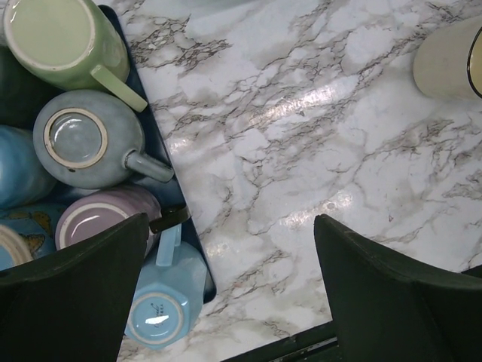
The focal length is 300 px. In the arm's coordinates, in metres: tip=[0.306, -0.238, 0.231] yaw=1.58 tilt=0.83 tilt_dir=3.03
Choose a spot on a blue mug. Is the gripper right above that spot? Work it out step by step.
Blue mug: pixel (166, 307)
Going straight down, the gripper lands at: (215, 191)
Gap right in the image ≈ -0.047 m
Gap up in the image ≈ -0.093 m
Image right, in the arm's axes = (cos(yaw), sin(yaw)) = (cos(1.58), sin(1.58)) = (-0.009, 1.000)
Image up, in the arm's axes = (-sin(yaw), cos(yaw)) = (-1.000, -0.009)
Move = gap right * image right + gap up * image up = -0.047 * (-0.009, 1.000) + (-0.093) * (-1.000, -0.009) = (0.093, -0.046) m
Target = tip + move = (0.306, -0.238) + (0.093, -0.046) = (0.399, -0.284) m
Distance to move = sqrt(0.093^2 + (-0.046)^2) = 0.104 m
Lined up (within 0.02 m)? 0.104 >= 0.02, so no
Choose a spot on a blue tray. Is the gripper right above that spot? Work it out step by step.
Blue tray: pixel (168, 194)
Going straight down, the gripper lands at: (215, 191)
Gap right in the image ≈ -0.056 m
Gap up in the image ≈ -0.002 m
Image right, in the arm's axes = (cos(yaw), sin(yaw)) = (cos(1.58), sin(1.58)) = (-0.009, 1.000)
Image up, in the arm's axes = (-sin(yaw), cos(yaw)) = (-1.000, -0.009)
Move = gap right * image right + gap up * image up = -0.056 * (-0.009, 1.000) + (-0.002) * (-1.000, -0.009) = (0.003, -0.056) m
Target = tip + move = (0.306, -0.238) + (0.003, -0.056) = (0.309, -0.294) m
Distance to move = sqrt(0.003^2 + (-0.056)^2) = 0.056 m
Lined up (within 0.02 m)? 0.056 >= 0.02, so no
